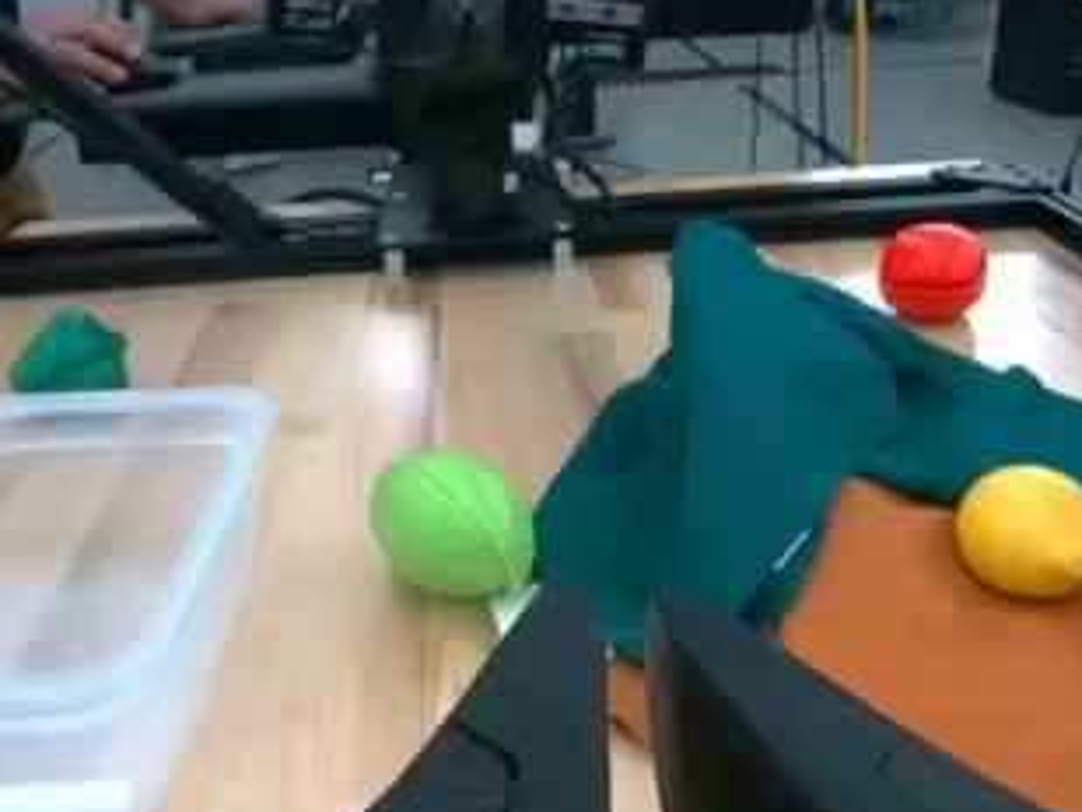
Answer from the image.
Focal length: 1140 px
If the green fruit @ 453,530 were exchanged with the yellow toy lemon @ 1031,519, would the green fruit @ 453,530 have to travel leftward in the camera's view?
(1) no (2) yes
1
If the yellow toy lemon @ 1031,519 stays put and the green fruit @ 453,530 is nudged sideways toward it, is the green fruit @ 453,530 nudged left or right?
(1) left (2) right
2
